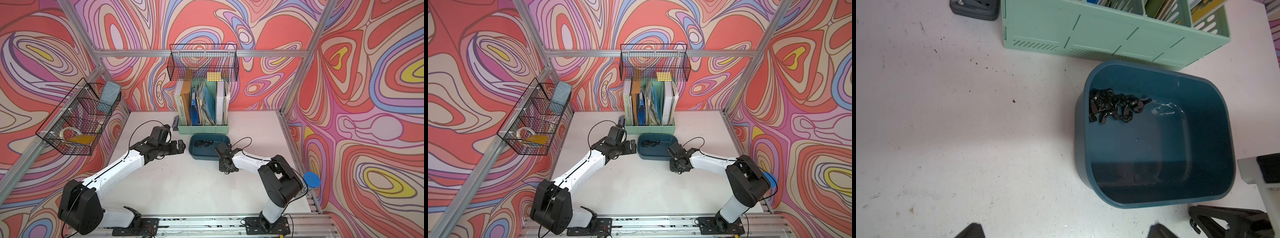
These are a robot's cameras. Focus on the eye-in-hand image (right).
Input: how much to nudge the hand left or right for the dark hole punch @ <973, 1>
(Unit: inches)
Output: Left 4.5 inches
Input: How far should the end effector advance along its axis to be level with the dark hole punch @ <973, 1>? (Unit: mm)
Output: ~203 millimeters
